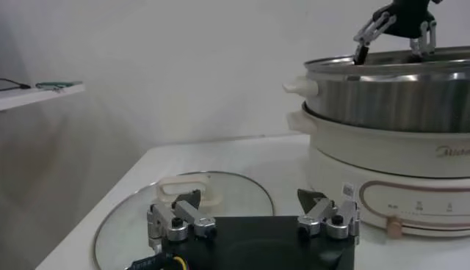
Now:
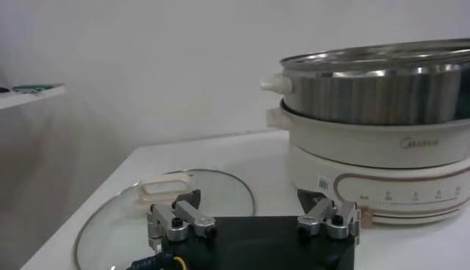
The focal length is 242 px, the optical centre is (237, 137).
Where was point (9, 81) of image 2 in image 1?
[30, 77]
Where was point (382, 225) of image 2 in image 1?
[410, 236]
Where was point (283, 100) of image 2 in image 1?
[305, 103]
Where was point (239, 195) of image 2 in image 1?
[257, 199]
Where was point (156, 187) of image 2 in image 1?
[174, 187]
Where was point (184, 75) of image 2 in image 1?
[201, 77]
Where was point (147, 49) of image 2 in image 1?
[165, 49]
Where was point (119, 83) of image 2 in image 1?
[136, 82]
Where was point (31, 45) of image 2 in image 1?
[53, 44]
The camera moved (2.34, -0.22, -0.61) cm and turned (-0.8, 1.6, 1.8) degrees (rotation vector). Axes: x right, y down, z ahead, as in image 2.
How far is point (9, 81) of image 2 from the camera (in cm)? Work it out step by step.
Match in image 1: (30, 77)
Lens distortion: small
Corrected for the turn = (30, 77) rotated by (0.8, -1.6, -1.8) degrees = (15, 79)
Parallax in x = 15 - 9 = 6 px, too small to triangulate
Depth: about 68.0 cm
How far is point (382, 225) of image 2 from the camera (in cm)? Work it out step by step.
Match in image 1: (410, 236)
Lens distortion: small
Corrected for the turn = (410, 236) rotated by (0.8, -1.6, -1.8) degrees = (402, 225)
Parallax in x = 402 - 382 = 20 px
Pixels from centre = 402 - 237 = 165 px
Depth = (focal length * move right - pixels from centre * move ahead) / parallax = (242 * 2.34 - 165 * (-0.61)) / 20 = (566.28 - (-100.65)) / 20 = 666.93 / 20 = 33.3 cm
